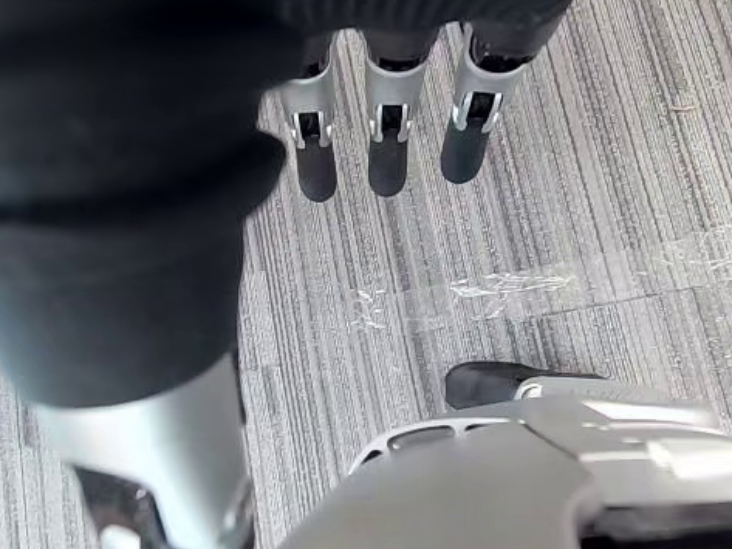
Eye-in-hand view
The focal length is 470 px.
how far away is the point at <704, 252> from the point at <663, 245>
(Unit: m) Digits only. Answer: 0.040
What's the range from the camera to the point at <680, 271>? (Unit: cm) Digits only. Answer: 53.4
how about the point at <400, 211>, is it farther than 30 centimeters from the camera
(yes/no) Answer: Yes
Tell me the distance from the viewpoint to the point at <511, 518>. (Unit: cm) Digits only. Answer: 10.3
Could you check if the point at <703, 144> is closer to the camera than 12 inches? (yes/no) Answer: No
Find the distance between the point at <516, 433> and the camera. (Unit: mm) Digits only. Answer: 186
